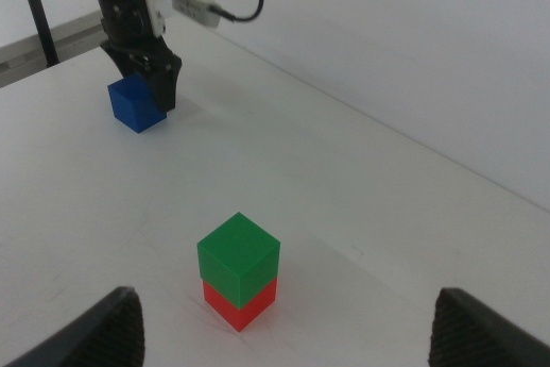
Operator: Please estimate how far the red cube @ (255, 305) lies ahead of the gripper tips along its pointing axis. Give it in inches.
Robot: Ignoring sideways offset, the red cube @ (255, 305) is ahead of the fingertips along the gripper's pointing direction by 11.3 inches.
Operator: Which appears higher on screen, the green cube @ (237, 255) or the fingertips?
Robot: The green cube @ (237, 255) is higher in the image.
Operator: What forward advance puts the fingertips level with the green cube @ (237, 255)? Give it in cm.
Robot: Projected onto the approach axis, the distance from the fingertips to the green cube @ (237, 255) comes to 25.4 centimeters.
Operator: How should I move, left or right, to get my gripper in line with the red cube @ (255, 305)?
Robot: Aligning the TCP with the red cube @ (255, 305) requires a shift to the left.
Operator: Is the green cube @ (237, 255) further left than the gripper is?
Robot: yes
